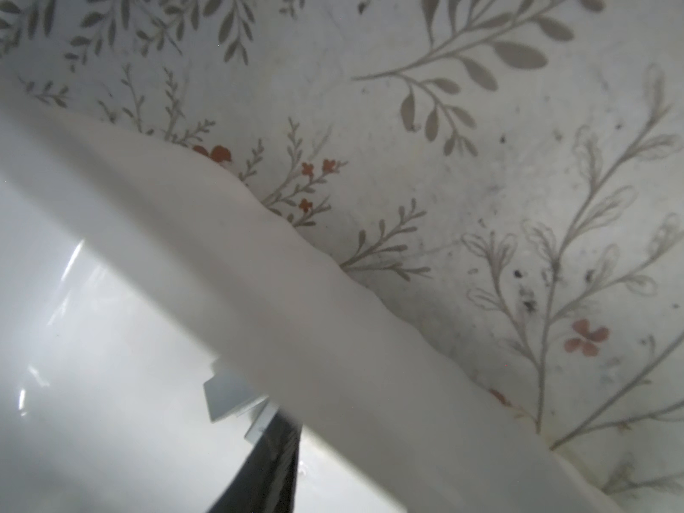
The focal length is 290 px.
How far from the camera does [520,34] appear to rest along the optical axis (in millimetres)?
72

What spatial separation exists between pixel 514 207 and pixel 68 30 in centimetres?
14.5

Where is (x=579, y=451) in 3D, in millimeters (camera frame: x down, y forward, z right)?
(61, 94, 79)

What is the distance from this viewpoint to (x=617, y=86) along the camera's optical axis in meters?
0.07

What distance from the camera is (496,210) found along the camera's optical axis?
83 millimetres

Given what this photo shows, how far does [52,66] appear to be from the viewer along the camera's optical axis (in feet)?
0.31

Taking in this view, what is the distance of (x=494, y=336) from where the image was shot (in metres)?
0.09

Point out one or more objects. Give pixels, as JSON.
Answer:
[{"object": "staples", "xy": [227, 398]}]

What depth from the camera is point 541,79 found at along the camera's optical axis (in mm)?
74

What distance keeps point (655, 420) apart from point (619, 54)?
0.335ft

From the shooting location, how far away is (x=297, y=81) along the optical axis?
0.08 meters

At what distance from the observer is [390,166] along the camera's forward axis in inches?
3.32

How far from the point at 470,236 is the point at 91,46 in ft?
0.42

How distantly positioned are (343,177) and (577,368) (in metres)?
0.09

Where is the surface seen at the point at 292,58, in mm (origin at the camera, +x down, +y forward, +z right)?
(-53, 82, -14)
